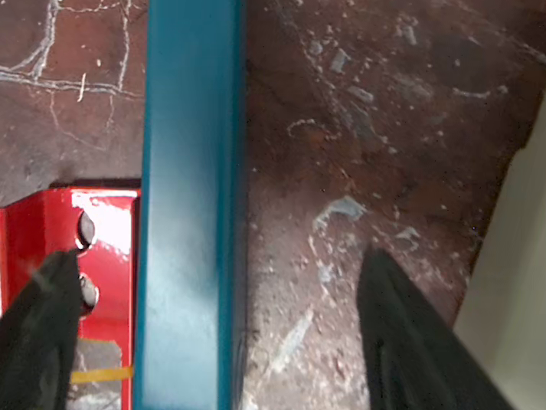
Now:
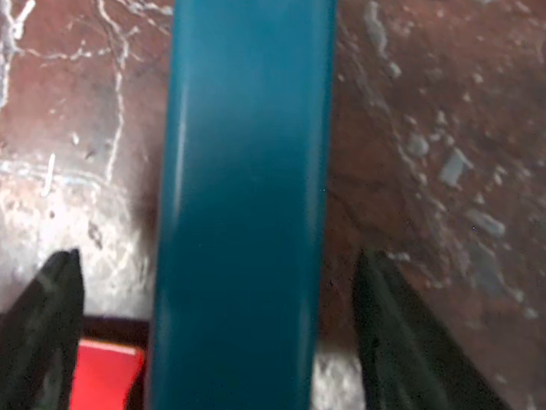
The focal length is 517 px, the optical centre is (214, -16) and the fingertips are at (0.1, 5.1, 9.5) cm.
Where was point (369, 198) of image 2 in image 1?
[287, 84]
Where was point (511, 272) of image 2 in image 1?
[379, 124]
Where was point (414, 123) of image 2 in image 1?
[313, 34]
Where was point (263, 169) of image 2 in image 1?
[203, 69]
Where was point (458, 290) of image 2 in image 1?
[346, 139]
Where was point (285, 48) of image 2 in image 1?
out of view
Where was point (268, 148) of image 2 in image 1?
[206, 54]
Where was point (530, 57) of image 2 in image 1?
out of view
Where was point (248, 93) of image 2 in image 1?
[193, 19]
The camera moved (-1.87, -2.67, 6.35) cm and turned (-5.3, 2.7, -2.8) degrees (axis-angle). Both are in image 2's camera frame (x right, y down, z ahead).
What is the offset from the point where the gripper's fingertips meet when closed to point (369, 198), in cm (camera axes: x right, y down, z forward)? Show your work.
Match in image 1: (287, 84)
Lens distortion: small
Without the rotation = (287, 84) rotated by (5.3, -2.7, 2.8) degrees = (258, 38)
Shift in y = 38 - 198 = -160 px
Pixels from centre = 38 - (-16) = 54 px
Depth = (focal length · move down - pixels from centre · move ahead) / shift = (517 · (-2.67) - 54 · 6.35) / (-160) = (-1380.39 - 342.9) / (-160) = -1723.29 / (-160) = 10.8 cm
Right of the camera ≈ 3.2 cm
Down from the camera ≈ 4.2 cm
Offset = (right, down, depth) - fingertips = (3.2, 4.2, 10.8) - (0.1, 5.1, 9.5) = (3.1, -0.9, 1.3) cm
Between the fingers? no
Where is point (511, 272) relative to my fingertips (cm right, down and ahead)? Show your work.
Match in image 1: (379, 124)
Lens distortion: small
Without the rotation = (379, 124) rotated by (5.3, -2.7, 2.8) degrees = (344, 79)
Shift in y = 79 - 272 = -193 px
Pixels from centre = 79 - (-16) = 95 px
Depth = (focal length · move down - pixels from centre · move ahead) / shift = (517 · (-2.67) - 95 · 6.35) / (-193) = (-1380.39 - 603.25) / (-193) = -1983.64 / (-193) = 10.3 cm
Right of the camera ≈ 5.9 cm
Down from the camera ≈ 5.4 cm
Offset = (right, down, depth) - fingertips = (5.9, 5.4, 10.3) - (0.1, 5.1, 9.5) = (5.8, 0.3, 0.8) cm
Between the fingers? no
